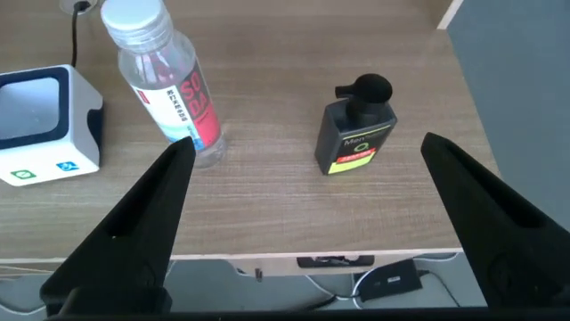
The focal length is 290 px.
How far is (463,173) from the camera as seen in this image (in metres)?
0.091

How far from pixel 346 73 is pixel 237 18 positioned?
0.184m

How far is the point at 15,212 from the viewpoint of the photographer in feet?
1.038

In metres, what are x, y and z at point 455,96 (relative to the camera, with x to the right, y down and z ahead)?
(0.235, -0.083, 0.386)

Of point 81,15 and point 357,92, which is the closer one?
point 357,92

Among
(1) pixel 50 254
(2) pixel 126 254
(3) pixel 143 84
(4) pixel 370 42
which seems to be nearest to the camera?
(2) pixel 126 254

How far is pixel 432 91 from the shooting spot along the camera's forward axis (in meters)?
0.388

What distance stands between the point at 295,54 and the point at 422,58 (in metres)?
0.179

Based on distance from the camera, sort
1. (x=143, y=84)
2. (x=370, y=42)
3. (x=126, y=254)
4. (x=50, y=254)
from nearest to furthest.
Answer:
(x=126, y=254) → (x=143, y=84) → (x=50, y=254) → (x=370, y=42)

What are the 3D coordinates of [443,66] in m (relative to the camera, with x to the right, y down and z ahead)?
(0.227, -0.128, 0.400)

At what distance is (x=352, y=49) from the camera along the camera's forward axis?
1.342ft

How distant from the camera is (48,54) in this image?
1.320 ft

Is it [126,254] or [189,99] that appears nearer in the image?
[126,254]

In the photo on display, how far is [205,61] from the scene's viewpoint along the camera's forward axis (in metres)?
0.401

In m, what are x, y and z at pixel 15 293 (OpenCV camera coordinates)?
(-0.822, 0.421, 0.896)

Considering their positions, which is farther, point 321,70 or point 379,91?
point 321,70

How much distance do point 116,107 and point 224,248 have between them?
9.07 inches

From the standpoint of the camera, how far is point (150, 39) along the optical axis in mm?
179

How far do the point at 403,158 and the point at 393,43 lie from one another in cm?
17.6

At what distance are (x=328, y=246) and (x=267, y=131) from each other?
15.4 cm

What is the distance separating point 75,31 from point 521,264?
52.0 centimetres

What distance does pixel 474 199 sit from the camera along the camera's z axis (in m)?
0.084

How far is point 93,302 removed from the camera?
5.7 cm
